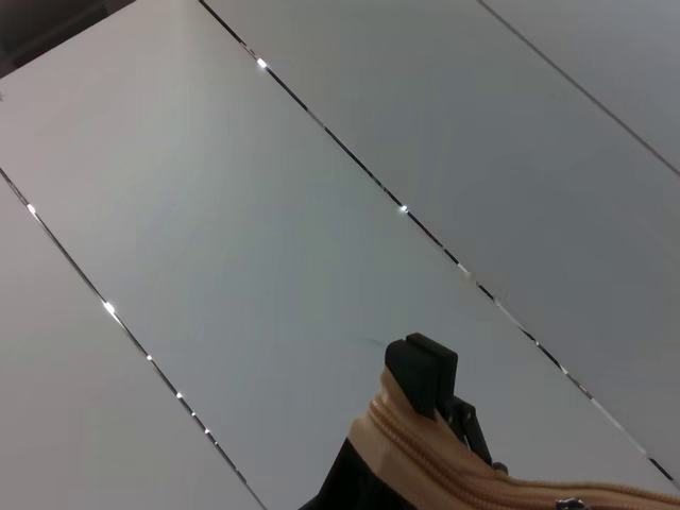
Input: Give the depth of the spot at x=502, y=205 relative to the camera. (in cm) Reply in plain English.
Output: The spot at x=502, y=205 sits about 86.0 cm away.
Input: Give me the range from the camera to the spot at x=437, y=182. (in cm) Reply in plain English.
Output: 89.8 cm from the camera.
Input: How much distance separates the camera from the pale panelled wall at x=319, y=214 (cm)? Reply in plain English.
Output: Estimated at 92.9 cm.
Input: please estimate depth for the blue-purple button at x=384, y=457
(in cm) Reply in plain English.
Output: There isn't a blue-purple button in this view.
